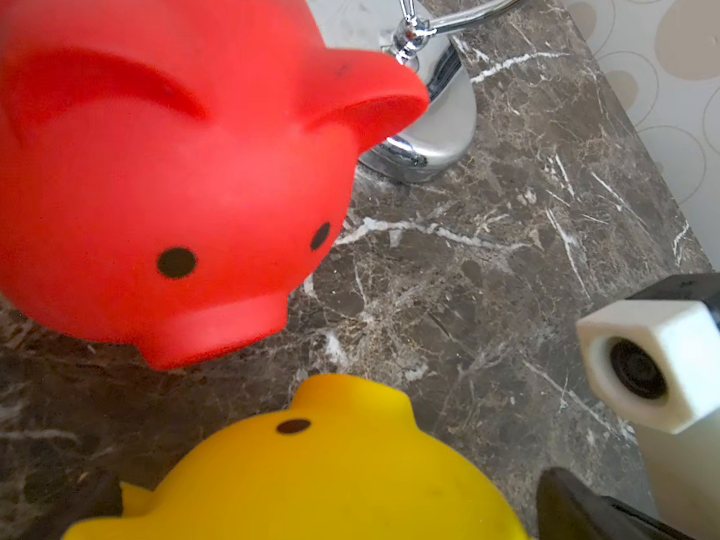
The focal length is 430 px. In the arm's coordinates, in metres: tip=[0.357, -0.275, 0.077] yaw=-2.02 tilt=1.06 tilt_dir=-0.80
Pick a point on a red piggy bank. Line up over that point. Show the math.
Red piggy bank: at (160, 125)
Spot straight below the gripper: (220, 495)
Gap right in the picture ≈ -0.051 m
Gap up in the picture ≈ 0.052 m
Picture right, in the arm's axes = (cos(yaw), sin(yaw)) = (cos(-2.02), sin(-2.02)) = (-0.434, -0.901)
Picture up, in the arm's axes = (-sin(yaw), cos(yaw)) = (0.901, -0.434)
Move = gap right * picture right + gap up * picture up = -0.051 * (-0.434, -0.901) + 0.052 * (0.901, -0.434) = (0.069, 0.023) m
Target = tip + move = (0.357, -0.275) + (0.069, 0.023) = (0.426, -0.252) m
Length of the move = sqrt(0.069^2 + 0.023^2) = 0.073 m
Lined up before the move (within 0.02 m)? 0.073 >= 0.02, so no
